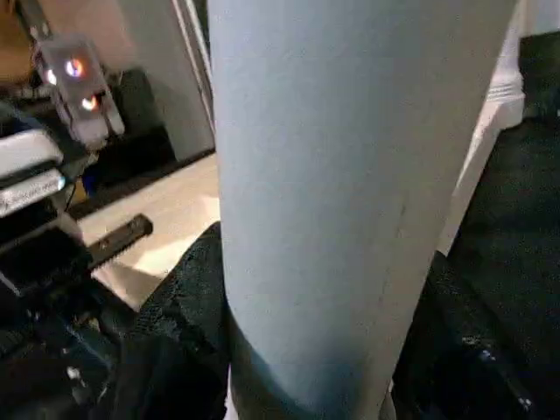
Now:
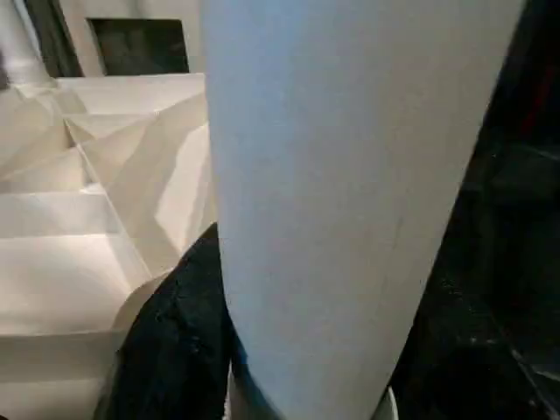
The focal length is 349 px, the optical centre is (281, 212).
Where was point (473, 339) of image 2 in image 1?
on the gripper
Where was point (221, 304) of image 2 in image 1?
on the gripper
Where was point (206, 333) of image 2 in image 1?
on the gripper
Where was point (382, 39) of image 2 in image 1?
out of view
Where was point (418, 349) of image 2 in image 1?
on the gripper
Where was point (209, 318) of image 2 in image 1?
on the gripper
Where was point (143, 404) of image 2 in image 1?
on the gripper
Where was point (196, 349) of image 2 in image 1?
on the gripper
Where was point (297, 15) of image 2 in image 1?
out of view
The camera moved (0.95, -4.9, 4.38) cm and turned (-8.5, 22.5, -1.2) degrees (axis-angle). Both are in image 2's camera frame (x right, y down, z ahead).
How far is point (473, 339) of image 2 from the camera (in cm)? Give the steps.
In image 1: it moves with the camera, so can't triangulate
Depth by eye ≈ 5.9 cm
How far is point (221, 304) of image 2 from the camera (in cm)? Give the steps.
In image 1: it moves with the camera, so can't triangulate
Depth by eye ≈ 7.2 cm
